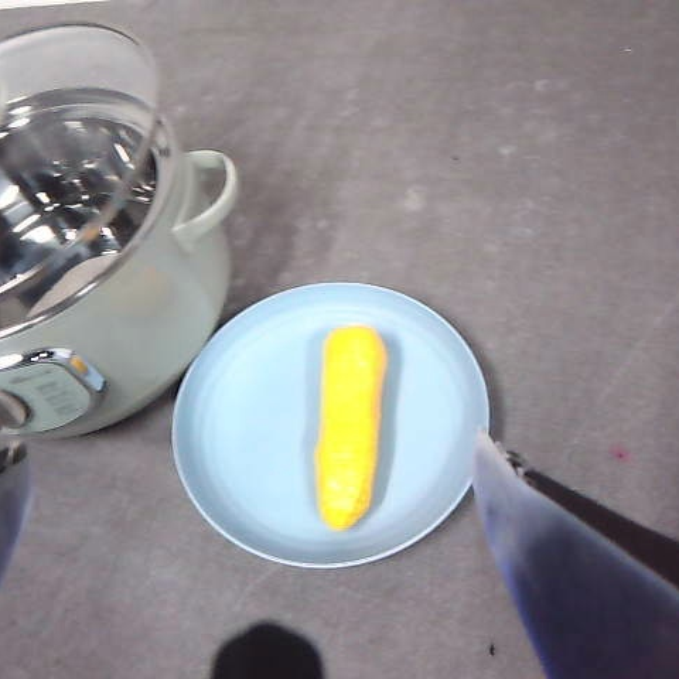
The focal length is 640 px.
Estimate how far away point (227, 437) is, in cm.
43.0
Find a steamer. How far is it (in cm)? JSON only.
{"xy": [119, 326], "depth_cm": 38.5}
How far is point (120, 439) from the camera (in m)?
0.457
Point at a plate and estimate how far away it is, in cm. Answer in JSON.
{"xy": [231, 410], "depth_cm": 44.2}
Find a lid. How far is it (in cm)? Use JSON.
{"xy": [6, 171], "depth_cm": 49.8}
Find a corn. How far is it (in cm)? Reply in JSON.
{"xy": [348, 422], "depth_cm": 37.8}
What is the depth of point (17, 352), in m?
0.365
